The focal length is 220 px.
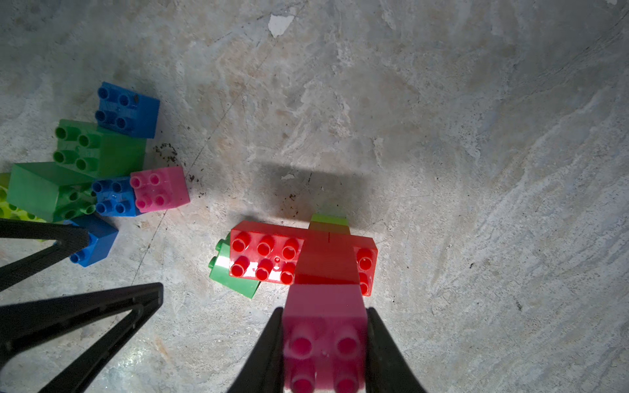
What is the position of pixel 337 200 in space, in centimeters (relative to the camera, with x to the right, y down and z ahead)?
(1.5, 0.5, 19.5)

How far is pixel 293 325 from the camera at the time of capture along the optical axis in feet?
0.267

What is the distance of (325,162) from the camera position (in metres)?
0.190

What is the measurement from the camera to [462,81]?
17.7 centimetres

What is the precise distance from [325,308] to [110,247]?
235mm

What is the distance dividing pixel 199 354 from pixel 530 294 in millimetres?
326

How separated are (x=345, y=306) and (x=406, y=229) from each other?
13.1 centimetres

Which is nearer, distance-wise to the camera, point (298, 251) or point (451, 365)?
point (298, 251)

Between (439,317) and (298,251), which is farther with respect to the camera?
(439,317)

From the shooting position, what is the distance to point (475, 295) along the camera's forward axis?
20.6cm

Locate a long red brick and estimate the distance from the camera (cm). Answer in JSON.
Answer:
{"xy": [262, 254], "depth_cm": 14.1}

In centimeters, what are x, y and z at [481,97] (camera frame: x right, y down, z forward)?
(13.0, -7.3, 17.9)

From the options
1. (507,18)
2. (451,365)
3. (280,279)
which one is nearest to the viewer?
(280,279)

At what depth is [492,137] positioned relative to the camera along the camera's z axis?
18.3 centimetres

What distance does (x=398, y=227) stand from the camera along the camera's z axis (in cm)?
19.8

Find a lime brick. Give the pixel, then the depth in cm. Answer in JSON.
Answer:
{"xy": [330, 220], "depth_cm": 19.0}

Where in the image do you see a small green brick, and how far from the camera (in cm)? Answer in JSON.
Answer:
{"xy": [238, 289], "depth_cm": 17.6}

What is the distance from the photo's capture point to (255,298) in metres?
0.213

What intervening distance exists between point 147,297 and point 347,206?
14.8cm

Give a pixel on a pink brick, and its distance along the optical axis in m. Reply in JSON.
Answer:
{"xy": [323, 343], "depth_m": 0.081}

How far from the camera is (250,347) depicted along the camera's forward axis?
22.3 centimetres
